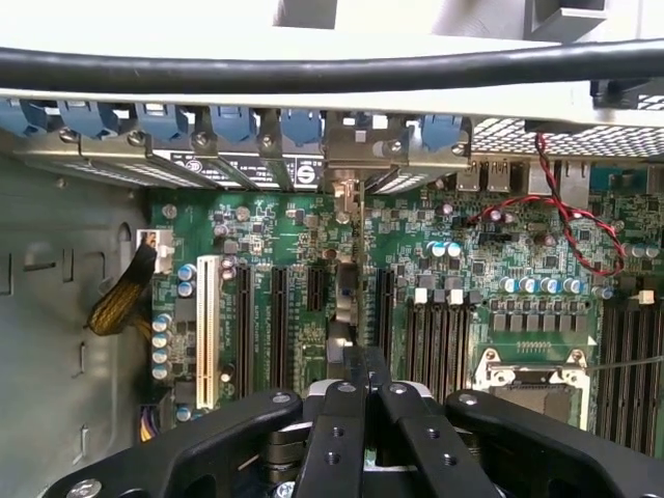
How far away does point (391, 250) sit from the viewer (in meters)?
0.243

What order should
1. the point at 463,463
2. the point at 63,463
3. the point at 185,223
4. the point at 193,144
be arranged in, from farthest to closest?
the point at 185,223
the point at 63,463
the point at 193,144
the point at 463,463

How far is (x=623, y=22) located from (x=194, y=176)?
0.287 meters

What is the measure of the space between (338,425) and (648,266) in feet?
0.836

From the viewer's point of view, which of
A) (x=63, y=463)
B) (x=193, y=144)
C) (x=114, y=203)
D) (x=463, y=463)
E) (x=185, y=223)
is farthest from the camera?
(x=185, y=223)

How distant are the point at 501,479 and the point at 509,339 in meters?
0.165

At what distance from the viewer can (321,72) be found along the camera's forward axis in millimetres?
79

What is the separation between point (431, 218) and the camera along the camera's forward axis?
0.244m

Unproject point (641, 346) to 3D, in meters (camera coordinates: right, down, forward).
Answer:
(0.193, 0.058, 0.252)

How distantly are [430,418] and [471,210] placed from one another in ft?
0.569

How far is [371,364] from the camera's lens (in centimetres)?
14.0

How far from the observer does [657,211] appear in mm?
252

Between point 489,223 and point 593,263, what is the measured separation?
0.239 ft

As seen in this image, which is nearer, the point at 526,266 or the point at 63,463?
the point at 63,463

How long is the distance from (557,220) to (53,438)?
28.0 cm

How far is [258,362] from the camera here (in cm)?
24.1

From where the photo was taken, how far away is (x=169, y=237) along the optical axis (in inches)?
9.12

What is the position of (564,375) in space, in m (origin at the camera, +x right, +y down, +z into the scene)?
(0.145, 0.075, 0.250)

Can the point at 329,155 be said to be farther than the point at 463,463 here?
Yes

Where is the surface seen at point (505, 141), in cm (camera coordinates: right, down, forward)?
(7.8, -5.0, 18.1)

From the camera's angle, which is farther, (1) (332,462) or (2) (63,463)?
(2) (63,463)

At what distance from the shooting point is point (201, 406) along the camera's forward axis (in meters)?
0.229

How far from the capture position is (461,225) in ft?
0.769
